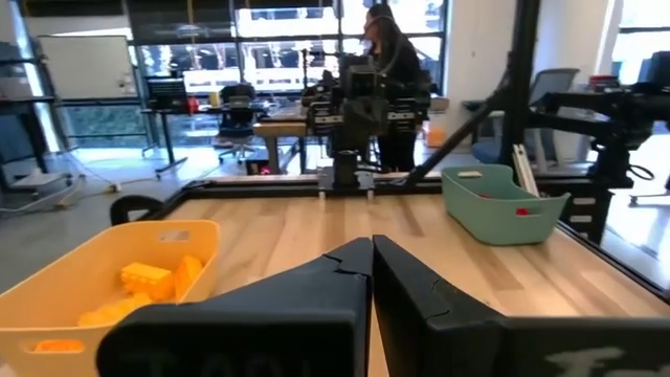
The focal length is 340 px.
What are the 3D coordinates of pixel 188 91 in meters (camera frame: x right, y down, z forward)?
(-1.803, -1.206, 4.065)

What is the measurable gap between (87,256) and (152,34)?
4699 mm

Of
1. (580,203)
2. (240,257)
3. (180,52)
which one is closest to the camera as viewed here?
(240,257)

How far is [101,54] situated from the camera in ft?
13.074

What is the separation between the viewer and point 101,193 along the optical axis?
131.71 inches

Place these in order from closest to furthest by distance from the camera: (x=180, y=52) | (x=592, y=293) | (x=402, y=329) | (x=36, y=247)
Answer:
(x=402, y=329)
(x=592, y=293)
(x=36, y=247)
(x=180, y=52)

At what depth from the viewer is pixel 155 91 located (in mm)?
3840

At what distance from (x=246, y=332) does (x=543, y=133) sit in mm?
2760

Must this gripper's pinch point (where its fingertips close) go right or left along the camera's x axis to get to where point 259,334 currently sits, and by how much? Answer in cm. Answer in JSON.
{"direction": "left", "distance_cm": 1.8}

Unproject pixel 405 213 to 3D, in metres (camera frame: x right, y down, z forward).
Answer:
(0.131, 0.042, 0.664)

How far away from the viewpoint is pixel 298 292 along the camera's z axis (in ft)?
0.205

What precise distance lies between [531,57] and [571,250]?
0.397m

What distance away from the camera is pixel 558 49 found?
12.637 feet

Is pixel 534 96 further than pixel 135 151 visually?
No

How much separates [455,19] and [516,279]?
14.778 ft

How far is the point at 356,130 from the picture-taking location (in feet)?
1.896

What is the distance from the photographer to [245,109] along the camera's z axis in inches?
148.77

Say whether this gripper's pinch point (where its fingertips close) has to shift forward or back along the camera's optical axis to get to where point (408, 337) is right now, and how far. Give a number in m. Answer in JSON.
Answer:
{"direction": "back", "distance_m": 0.042}

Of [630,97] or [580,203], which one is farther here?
[580,203]

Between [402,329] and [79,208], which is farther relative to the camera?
[79,208]

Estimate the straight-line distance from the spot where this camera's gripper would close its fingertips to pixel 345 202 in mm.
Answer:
621

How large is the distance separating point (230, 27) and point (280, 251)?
4.331m

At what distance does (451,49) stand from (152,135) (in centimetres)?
397.2

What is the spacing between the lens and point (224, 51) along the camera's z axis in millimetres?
4175

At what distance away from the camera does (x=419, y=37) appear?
439.0 cm

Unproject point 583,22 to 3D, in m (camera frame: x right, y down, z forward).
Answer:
(2.657, -1.834, 3.635)

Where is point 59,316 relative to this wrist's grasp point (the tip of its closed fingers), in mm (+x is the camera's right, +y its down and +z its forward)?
(-285, 104, 221)
